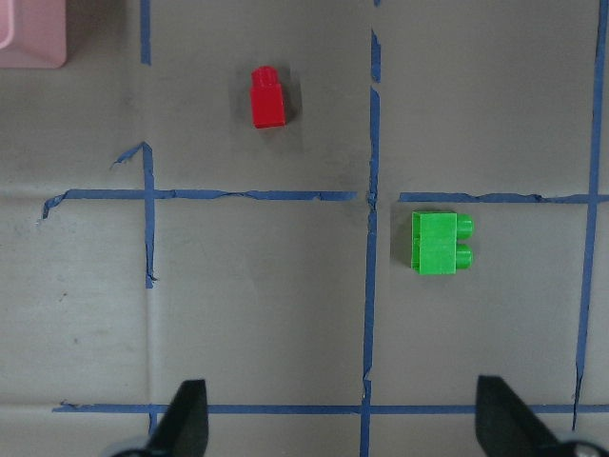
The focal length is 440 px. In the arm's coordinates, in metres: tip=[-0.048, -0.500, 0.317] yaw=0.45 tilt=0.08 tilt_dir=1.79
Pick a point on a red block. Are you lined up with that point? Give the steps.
Red block: pixel (265, 92)
Where the gripper would land: (313, 271)
Offset right in the image: about -0.045 m
Offset up in the image: about 0.181 m
Image right, in the arm's axes = (cos(yaw), sin(yaw)) = (cos(0.45), sin(0.45)) = (0.900, 0.435)
Image up, in the arm's axes = (-sin(yaw), cos(yaw)) = (-0.435, 0.900)
Move = offset right * image right + offset up * image up = -0.045 * (0.900, 0.435) + 0.181 * (-0.435, 0.900) = (-0.119, 0.143) m
New position = tip + move = (-0.048, -0.500) + (-0.119, 0.143) = (-0.167, -0.357) m
Distance to move = sqrt((-0.119)^2 + 0.143^2) = 0.186 m
Lined up (within 0.02 m)? 0.186 >= 0.02, so no
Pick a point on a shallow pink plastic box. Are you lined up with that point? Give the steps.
Shallow pink plastic box: pixel (32, 24)
Where the gripper would land: (313, 271)
Offset right in the image: about -0.242 m
Offset up in the image: about 0.232 m
Image right, in the arm's axes = (cos(yaw), sin(yaw)) = (cos(0.45), sin(0.45)) = (0.900, 0.435)
Image up, in the arm's axes = (-sin(yaw), cos(yaw)) = (-0.435, 0.900)
Move = offset right * image right + offset up * image up = -0.242 * (0.900, 0.435) + 0.232 * (-0.435, 0.900) = (-0.319, 0.104) m
New position = tip + move = (-0.048, -0.500) + (-0.319, 0.104) = (-0.367, -0.396) m
Distance to move = sqrt((-0.319)^2 + 0.104^2) = 0.336 m
Lined up (within 0.02 m)? 0.336 >= 0.02, so no
